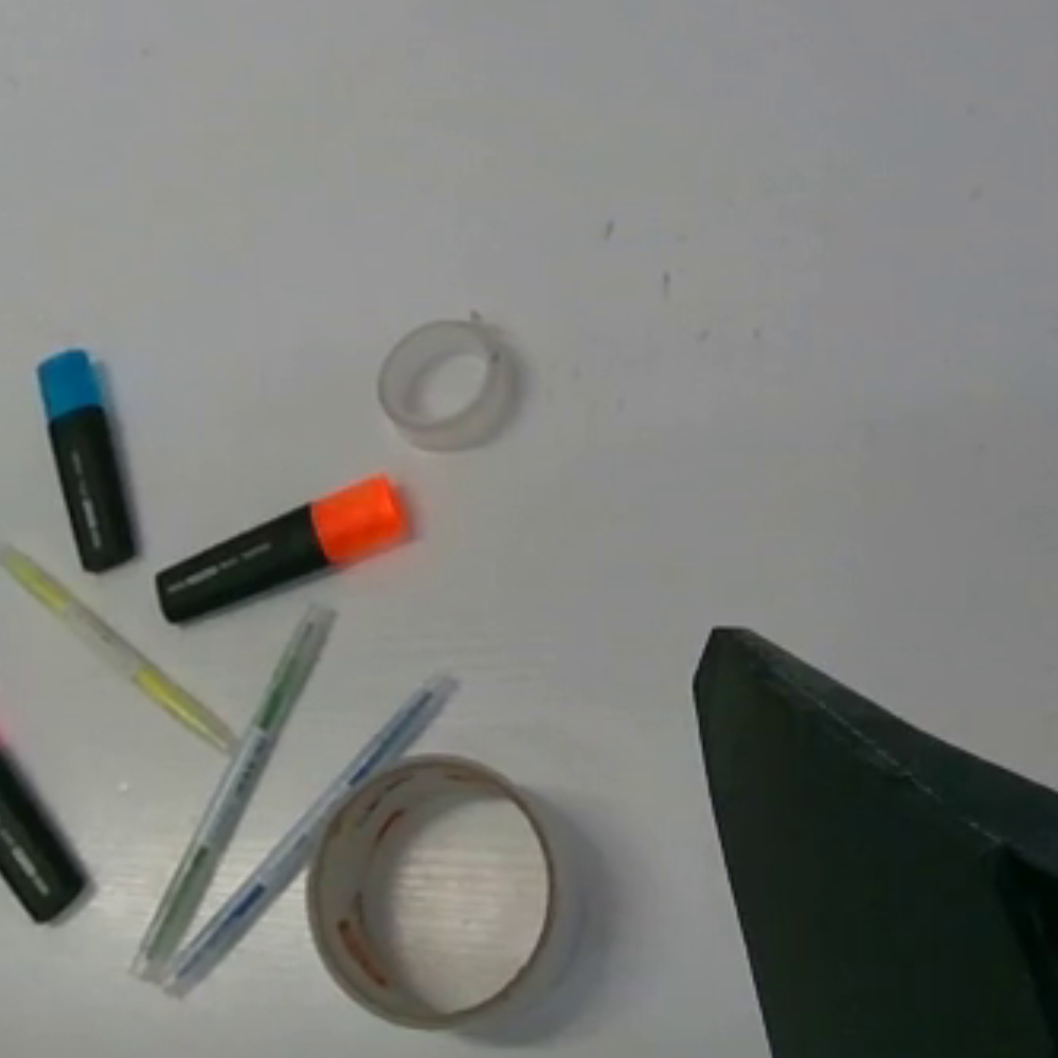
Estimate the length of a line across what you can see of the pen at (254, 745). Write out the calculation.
Real span ≈ 15.2 cm
Endpoints: (143, 978), (321, 608)
Span in the image = √((321 − 143)² + (978 − 608)²) = 411 px
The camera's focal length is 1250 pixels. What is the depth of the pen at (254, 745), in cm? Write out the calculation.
Distance = focal length × real span / span in the image = 1250 × 15.2 / 411 = 46.2 cm
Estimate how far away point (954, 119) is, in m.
0.490
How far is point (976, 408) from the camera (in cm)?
44.5
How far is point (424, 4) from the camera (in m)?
0.596
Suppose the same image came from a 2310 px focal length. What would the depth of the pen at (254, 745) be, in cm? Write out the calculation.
Distance = focal length × real span / span in the image = 2310 × 15.2 / 411 = 85.4 cm
